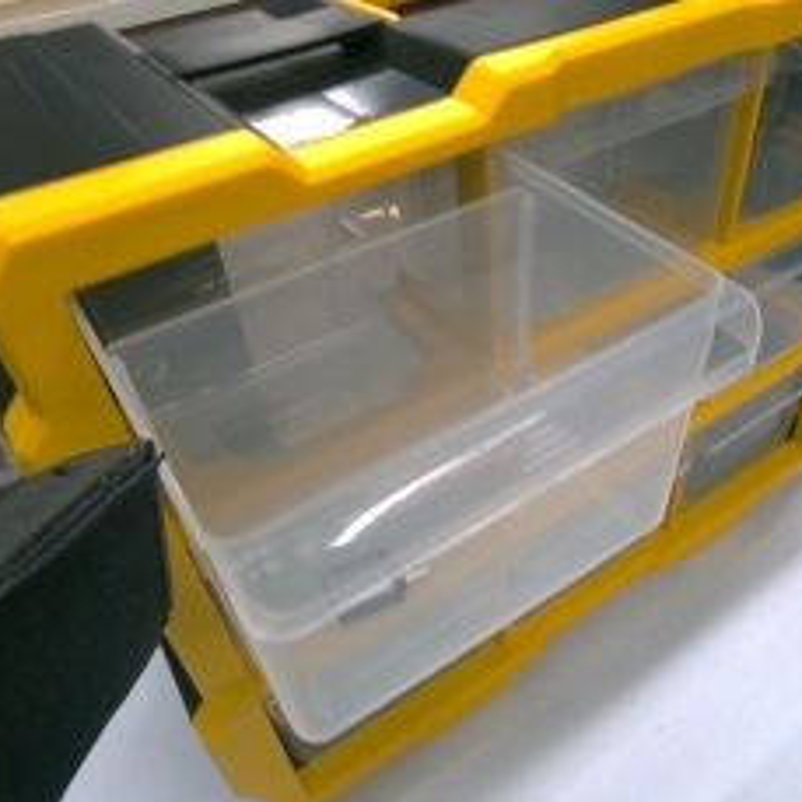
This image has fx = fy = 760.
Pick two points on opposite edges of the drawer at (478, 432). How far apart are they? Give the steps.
Physical size ≈ 9.9 cm
Opposite edges: (380, 235), (557, 589)
Apparent size = √((557 − 380)² + (589 − 235)²) = 396 px
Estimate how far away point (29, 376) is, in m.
0.164
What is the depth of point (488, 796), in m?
0.364
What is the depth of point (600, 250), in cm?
18.8
